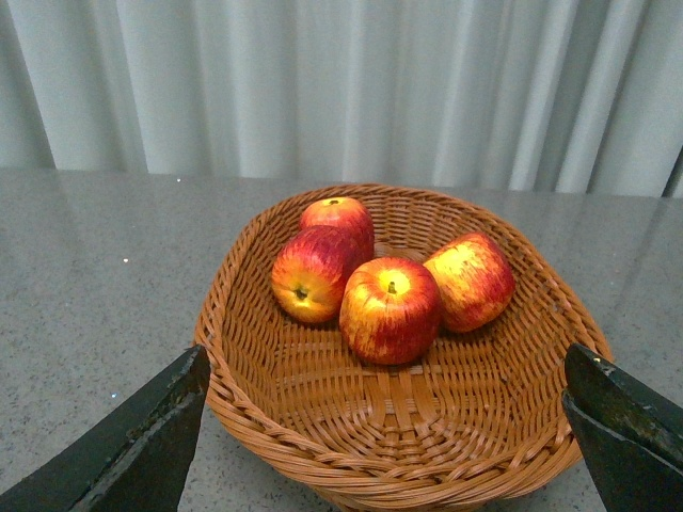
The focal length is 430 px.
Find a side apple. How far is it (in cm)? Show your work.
Pixel: (314, 266)
Opposite edges: (292, 315), (334, 227)
Size in the image = √((334 - 292)² + (315 - 227)²) = 98 px
Real size ≈ 7.4 cm
Depth = focal length × real size / size in the image = 430 × 7.4 / 98 = 32.5 cm
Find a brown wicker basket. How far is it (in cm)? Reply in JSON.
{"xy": [461, 429], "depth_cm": 25.0}
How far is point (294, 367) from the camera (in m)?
0.29
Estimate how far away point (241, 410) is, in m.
0.19
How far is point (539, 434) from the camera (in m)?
0.18
